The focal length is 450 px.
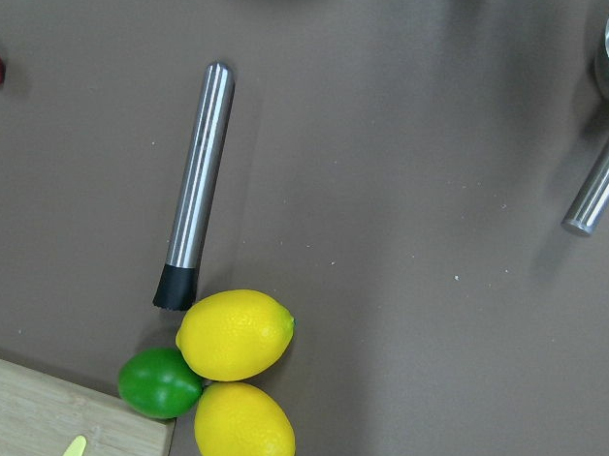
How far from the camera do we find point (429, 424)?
35.3cm

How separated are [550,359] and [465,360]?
6.1cm

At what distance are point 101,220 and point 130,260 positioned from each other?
0.05m

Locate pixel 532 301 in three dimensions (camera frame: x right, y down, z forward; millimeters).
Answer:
(173, 56, 339)

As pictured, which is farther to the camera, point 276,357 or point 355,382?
point 355,382

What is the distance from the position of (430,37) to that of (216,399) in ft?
1.07

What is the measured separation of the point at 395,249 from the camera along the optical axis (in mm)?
358

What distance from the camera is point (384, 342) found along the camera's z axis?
35.9cm

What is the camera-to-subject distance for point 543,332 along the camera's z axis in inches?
13.30

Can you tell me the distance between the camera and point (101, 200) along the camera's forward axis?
0.41 m

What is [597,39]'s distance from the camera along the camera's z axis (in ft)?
1.09

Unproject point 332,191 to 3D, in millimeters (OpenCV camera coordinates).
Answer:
(23, -30, 367)

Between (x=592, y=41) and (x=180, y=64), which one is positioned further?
(x=180, y=64)

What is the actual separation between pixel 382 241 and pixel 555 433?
0.632ft

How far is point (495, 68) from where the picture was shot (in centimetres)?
34.4

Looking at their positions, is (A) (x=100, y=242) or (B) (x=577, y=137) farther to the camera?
(A) (x=100, y=242)

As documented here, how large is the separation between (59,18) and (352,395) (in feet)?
1.40

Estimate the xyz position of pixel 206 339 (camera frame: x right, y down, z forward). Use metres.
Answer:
(-0.072, 0.082, 0.329)

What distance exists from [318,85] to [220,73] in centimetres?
8.0

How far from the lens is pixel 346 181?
36.5 centimetres

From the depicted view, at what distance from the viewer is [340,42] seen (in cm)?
36.6
